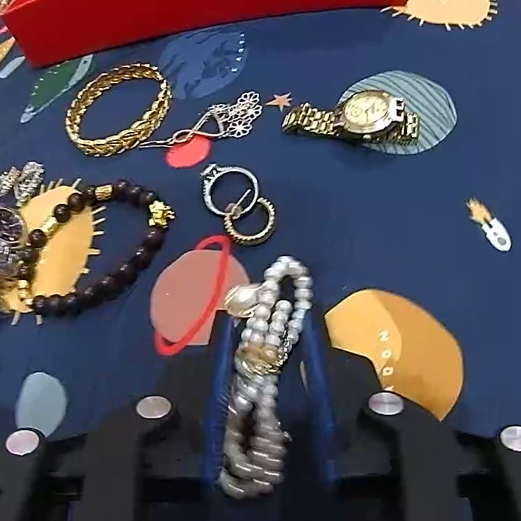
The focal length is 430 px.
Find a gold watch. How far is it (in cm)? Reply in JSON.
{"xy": [373, 115], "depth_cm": 15.2}
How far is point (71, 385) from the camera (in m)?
0.13
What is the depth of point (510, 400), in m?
0.10
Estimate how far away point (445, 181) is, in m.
0.14
